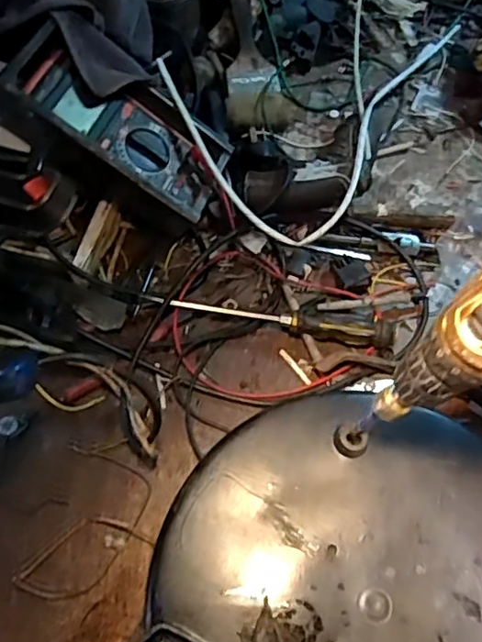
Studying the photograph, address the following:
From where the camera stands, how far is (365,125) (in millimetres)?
585

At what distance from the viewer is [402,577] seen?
43.0 centimetres

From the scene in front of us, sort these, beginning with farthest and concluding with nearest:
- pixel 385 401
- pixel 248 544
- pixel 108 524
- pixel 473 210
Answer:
pixel 473 210
pixel 108 524
pixel 248 544
pixel 385 401

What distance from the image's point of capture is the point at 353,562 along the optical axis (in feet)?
1.416

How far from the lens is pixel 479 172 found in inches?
24.95

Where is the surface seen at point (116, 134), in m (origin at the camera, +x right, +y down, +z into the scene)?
(-0.112, -0.168, 0.534)

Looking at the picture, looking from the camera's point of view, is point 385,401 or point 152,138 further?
point 152,138

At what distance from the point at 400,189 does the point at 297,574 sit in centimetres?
39.3

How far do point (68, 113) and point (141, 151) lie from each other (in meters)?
0.071

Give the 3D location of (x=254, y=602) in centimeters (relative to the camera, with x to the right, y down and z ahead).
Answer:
(1.0, 19.4, 41.9)

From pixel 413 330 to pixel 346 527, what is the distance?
0.226 meters

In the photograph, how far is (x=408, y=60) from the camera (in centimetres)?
69.6

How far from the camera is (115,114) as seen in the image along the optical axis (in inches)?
20.90

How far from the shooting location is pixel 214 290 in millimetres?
586

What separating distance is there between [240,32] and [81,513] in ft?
1.724

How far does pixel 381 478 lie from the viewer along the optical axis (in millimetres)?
459

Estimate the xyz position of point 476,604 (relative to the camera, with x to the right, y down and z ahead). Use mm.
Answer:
(165, 199, 423)

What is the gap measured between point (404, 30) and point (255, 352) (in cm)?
44.0

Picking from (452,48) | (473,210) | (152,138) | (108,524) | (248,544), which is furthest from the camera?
(452,48)

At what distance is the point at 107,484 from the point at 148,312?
0.160 m

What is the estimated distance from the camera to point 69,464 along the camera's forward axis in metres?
0.516

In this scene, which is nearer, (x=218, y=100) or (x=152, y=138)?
(x=152, y=138)

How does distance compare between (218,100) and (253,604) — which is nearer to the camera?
(253,604)
